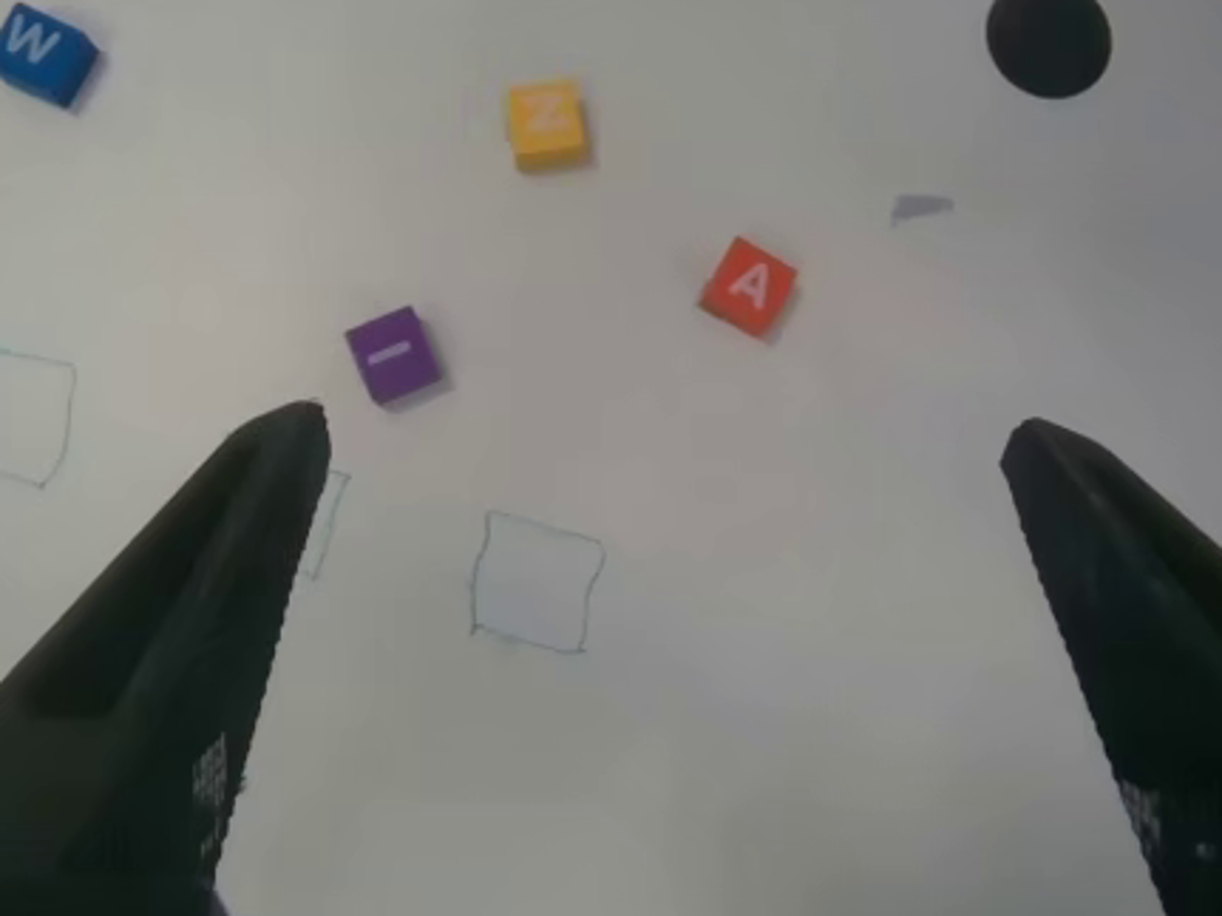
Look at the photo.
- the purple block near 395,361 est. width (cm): 2.9
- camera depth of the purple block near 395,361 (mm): 367
